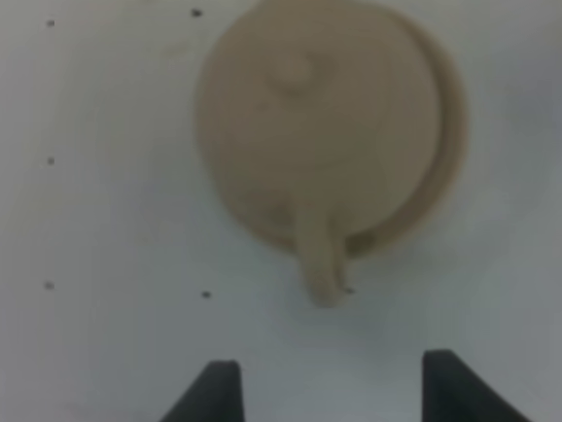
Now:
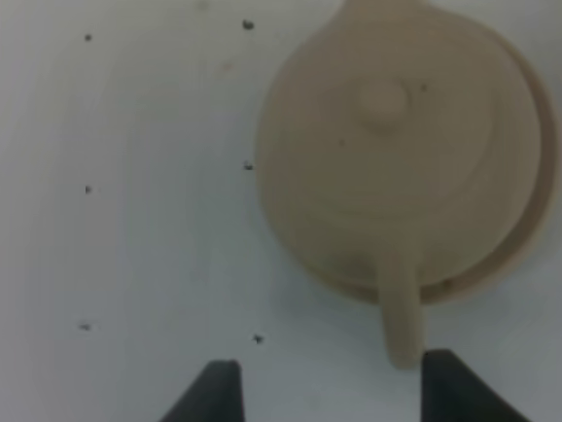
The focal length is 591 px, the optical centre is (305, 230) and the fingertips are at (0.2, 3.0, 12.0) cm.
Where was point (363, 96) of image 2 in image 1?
[281, 67]
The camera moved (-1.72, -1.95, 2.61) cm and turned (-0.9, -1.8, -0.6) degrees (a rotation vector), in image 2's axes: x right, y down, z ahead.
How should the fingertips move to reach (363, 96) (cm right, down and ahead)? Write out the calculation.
In image 1: (281, 67)
Lens distortion: small
Without the rotation = (281, 67) rotated by (0.9, 1.8, 0.6) degrees = (301, 57)
Shift in x = 301 − 363 = -62 px
Pixels from centre = 301 − 305 = -4 px
Depth = (focal length × move right − pixels from centre × move ahead) ÷ shift = (591 × (-1.72) − (-4) × 2.61) ÷ (-62) = (-1016.52 − (-10.44)) ÷ (-62) = -1006.08 ÷ (-62) = 16.2 cm
Right of the camera = (x − centre x) × depth ÷ focal length = (363 − 305) × 16.2 ÷ 591 = 1.6 cm
Down from the camera = (y − centre y) × depth ÷ focal length = (96 − 230) × 16.2 ÷ 591 = -3.7 cm
From the fingertips = (right, down, depth) − fingertips = (1.6, -3.7, 16.2) − (0.2, 3.0, 12.0) = (1.4, -6.7, 4.2) cm
Between the fingers? no
